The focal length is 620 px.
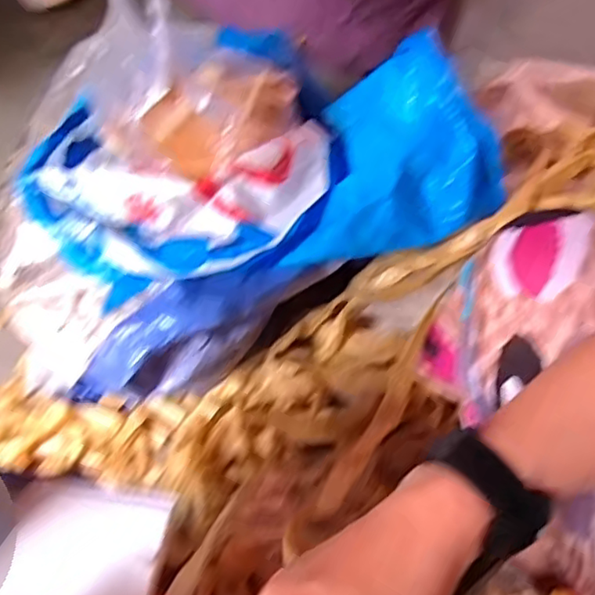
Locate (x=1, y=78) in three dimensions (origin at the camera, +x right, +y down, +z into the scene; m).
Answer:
(-0.519, -0.382, 1.174)

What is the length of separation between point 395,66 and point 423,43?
42 mm

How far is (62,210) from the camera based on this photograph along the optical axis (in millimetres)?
652

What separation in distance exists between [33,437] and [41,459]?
30 millimetres

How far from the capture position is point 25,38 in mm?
1208

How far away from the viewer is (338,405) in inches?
28.32

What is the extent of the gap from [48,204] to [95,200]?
0.047 m

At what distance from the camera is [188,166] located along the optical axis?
0.671 metres

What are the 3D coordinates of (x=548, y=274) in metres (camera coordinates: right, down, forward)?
(0.145, -0.013, 0.350)

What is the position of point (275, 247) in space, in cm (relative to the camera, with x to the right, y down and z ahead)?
(-2.1, -4.8, 62.4)

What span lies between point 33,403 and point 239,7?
33.24 inches

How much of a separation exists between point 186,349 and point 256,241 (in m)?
0.133

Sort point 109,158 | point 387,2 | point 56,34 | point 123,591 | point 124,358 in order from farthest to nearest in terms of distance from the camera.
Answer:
point 56,34
point 387,2
point 109,158
point 124,358
point 123,591

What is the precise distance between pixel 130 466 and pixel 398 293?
0.384 m

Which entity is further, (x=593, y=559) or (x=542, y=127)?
(x=542, y=127)

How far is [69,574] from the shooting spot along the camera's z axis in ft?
1.154

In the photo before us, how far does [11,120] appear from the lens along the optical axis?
1.129 metres

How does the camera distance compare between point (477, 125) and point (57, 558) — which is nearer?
point (57, 558)

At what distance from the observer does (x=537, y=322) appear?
1.163ft

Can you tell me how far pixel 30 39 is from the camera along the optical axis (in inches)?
47.56

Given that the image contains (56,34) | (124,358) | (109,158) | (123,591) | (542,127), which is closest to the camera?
(123,591)

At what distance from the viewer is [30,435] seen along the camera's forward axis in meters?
0.787

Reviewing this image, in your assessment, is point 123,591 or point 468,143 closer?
point 123,591
